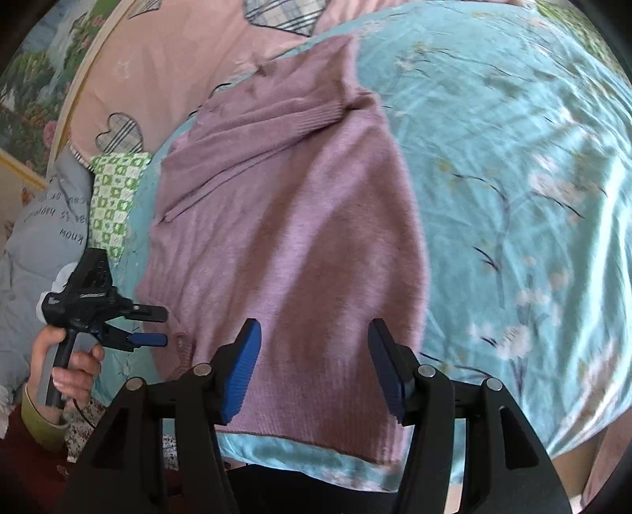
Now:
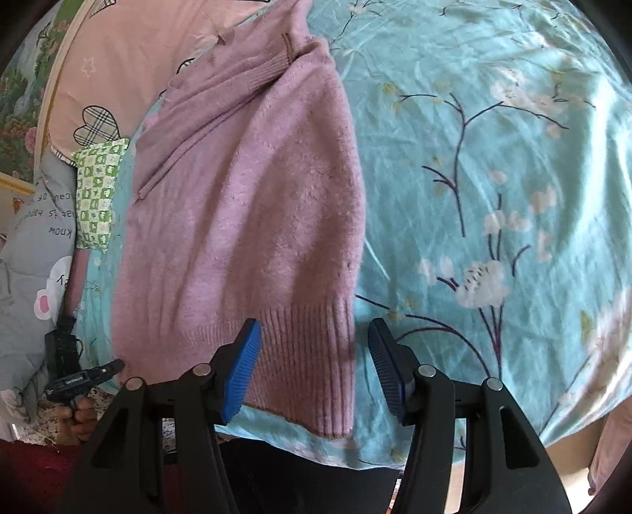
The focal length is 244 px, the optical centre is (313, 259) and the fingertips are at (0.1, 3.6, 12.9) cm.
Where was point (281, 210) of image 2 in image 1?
[347, 271]
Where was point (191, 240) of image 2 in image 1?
[231, 279]
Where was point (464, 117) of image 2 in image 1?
[507, 204]
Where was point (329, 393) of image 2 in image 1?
[392, 430]
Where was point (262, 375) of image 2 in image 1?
[316, 414]
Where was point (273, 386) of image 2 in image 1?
[327, 424]
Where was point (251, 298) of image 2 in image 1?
[310, 346]
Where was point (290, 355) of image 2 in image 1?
[353, 399]
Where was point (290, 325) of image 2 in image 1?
[354, 374]
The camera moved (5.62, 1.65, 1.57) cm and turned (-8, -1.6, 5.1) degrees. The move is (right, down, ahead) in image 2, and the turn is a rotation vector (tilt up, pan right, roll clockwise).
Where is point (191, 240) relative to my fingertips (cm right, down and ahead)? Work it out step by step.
Match in image 1: (231, 279)
Lens distortion: too large to triangulate
Depth ≈ 25.9 cm
Right of the camera ≈ -14.3 cm
Down from the camera ≈ -2.2 cm
Offset = (right, down, depth) − fingertips = (-14.3, -2.2, 25.9) − (0.1, 3.6, 12.9) = (-14.4, -5.8, 13.0) cm
Between the fingers? no
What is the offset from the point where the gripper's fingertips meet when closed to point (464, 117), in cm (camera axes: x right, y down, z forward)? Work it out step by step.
Match in image 1: (507, 204)
Lens distortion: too large to triangulate
Depth ≈ 12.2 cm
Right of the camera ≈ 10.4 cm
Down from the camera ≈ -9.8 cm
Offset = (right, down, depth) − fingertips = (10.4, -9.8, 12.2) − (0.1, 3.6, 12.9) = (10.3, -13.4, -0.7) cm
Between the fingers? no
